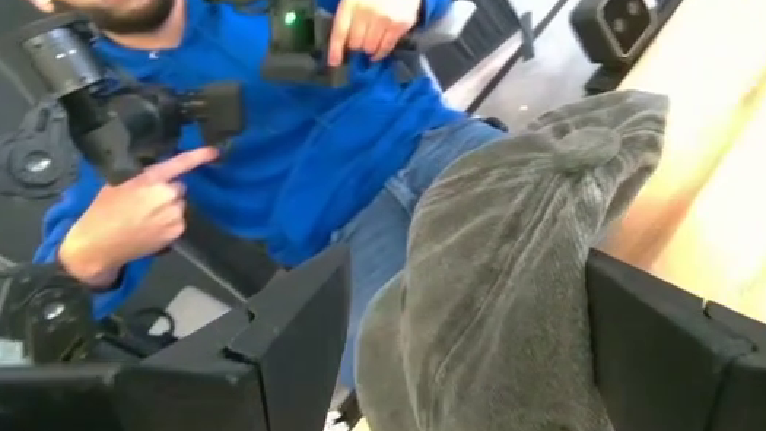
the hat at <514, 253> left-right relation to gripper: right
